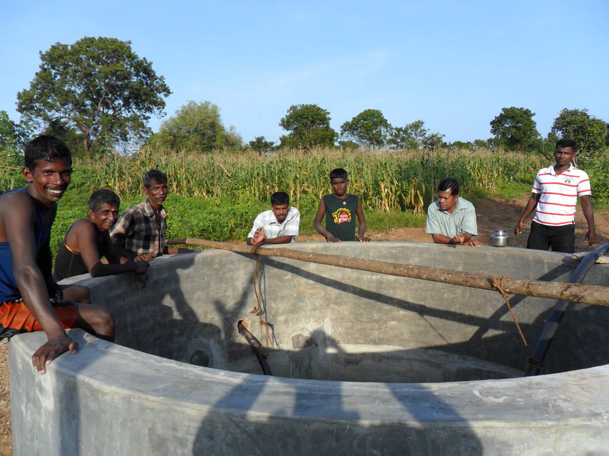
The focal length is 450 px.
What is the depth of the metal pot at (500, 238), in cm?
381.6
